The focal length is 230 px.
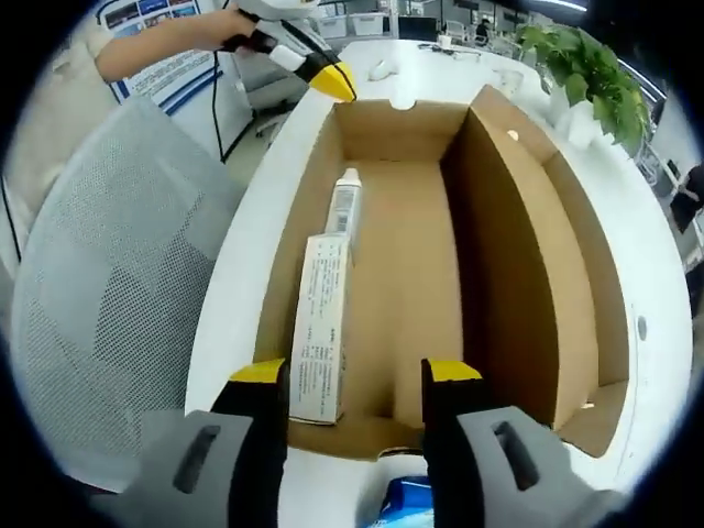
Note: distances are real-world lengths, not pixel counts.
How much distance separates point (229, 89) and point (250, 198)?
2041mm

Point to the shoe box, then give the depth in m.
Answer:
(440, 276), 0.195 m

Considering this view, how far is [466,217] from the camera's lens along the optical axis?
21.4 centimetres

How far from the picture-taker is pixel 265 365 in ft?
0.323

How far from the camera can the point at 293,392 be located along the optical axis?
4.27 inches

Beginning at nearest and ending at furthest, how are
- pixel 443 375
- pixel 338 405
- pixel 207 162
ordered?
pixel 443 375
pixel 338 405
pixel 207 162

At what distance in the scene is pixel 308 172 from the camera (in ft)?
0.542

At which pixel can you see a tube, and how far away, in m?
[343, 209], 0.206 m

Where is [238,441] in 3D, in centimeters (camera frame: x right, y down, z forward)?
(-3.4, 5.4, 4.6)

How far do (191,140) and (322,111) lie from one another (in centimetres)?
26.0

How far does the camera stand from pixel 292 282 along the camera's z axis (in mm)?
144

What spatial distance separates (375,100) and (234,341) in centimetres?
28.3

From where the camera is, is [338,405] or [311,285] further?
[311,285]

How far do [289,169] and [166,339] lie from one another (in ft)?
0.893

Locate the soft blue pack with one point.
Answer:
(400, 505)

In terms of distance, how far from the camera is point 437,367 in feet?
0.308

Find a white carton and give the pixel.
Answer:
[320,326]

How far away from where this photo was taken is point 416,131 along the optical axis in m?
0.228

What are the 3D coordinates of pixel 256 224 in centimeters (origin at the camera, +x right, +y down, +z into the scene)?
(-11.3, -4.1, 25.4)

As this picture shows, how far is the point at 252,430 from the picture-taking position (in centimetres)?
5.4
